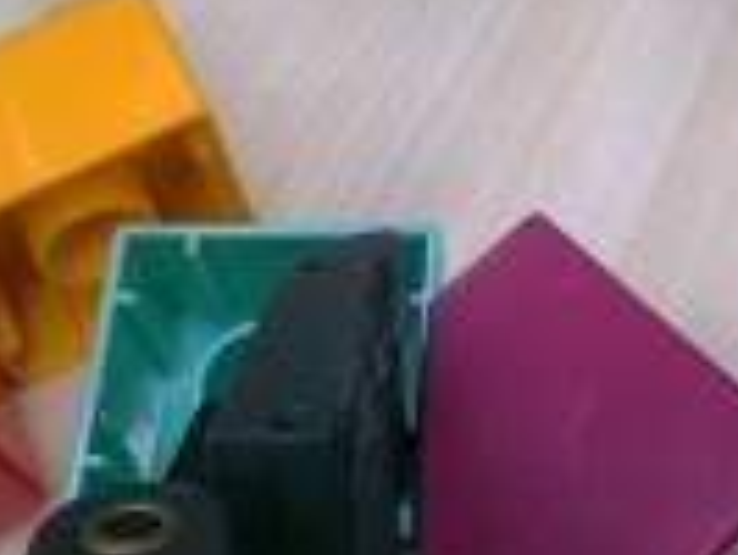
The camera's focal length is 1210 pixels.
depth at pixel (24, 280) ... 13.5 cm
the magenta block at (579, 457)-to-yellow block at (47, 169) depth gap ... 2.7 cm
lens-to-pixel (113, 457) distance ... 10.8 cm
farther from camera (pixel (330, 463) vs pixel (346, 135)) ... pixel (346, 135)
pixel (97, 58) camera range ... 12.1 cm
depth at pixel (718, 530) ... 8.6 cm
